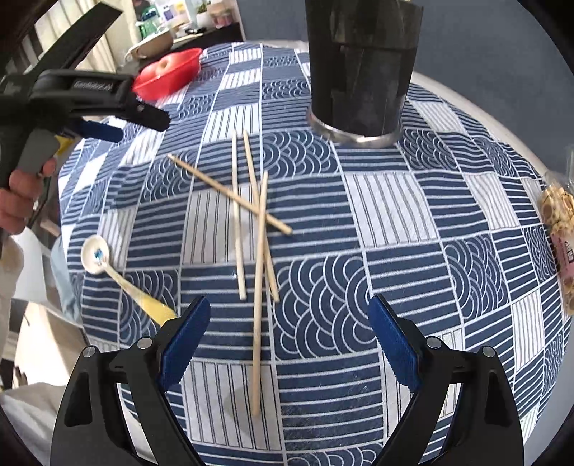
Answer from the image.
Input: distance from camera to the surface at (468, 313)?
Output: ~126 millimeters
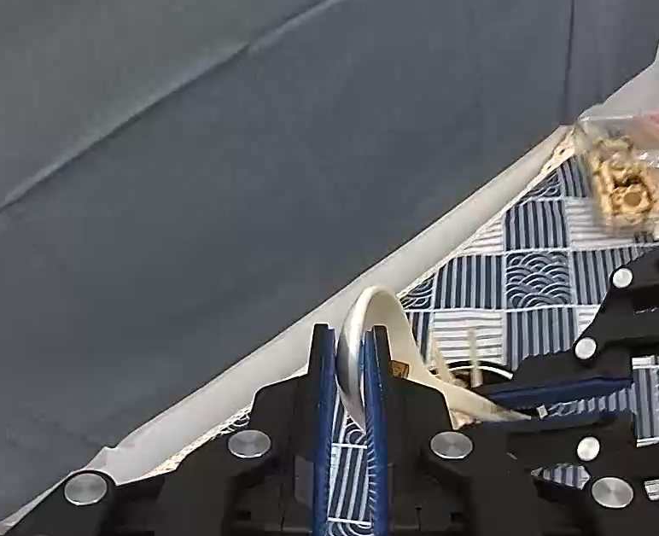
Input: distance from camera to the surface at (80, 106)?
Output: ~304 millimeters
